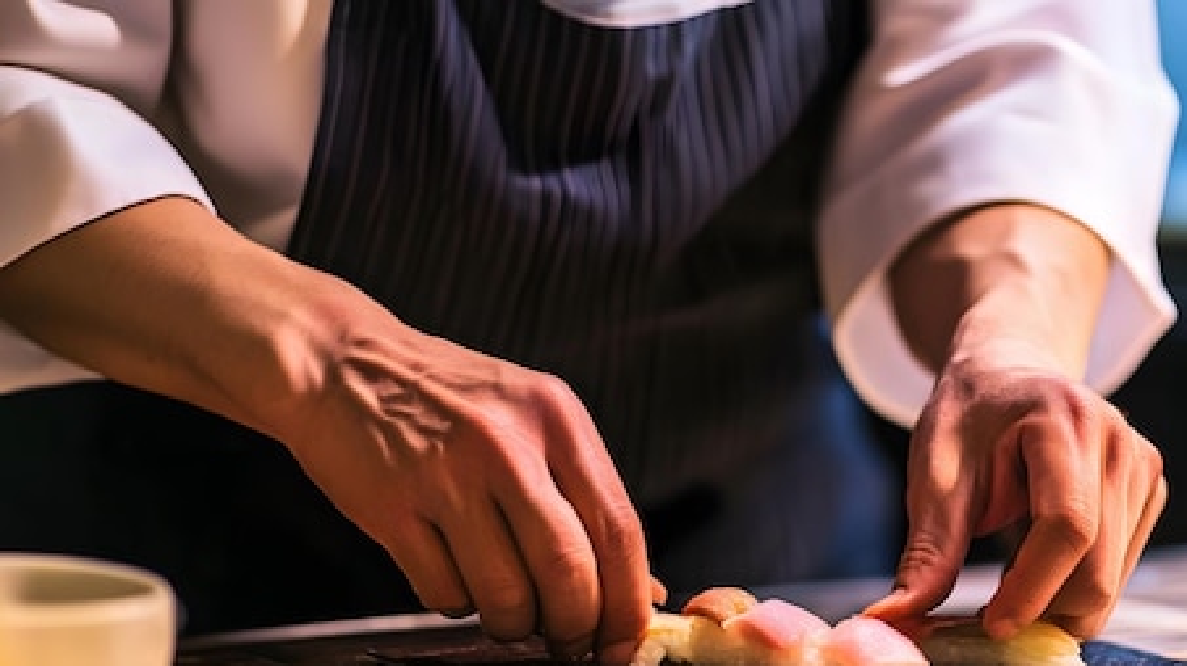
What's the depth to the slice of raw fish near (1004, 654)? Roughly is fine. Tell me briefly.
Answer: About 5 ft from the camera.
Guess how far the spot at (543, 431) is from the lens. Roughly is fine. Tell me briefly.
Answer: Around 4 ft.
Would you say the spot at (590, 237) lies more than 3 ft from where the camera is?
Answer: Yes
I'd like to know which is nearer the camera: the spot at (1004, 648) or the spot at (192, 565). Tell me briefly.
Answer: I'd say the spot at (1004, 648).
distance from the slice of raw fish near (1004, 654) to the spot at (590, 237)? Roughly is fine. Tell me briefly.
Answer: ~1 ft
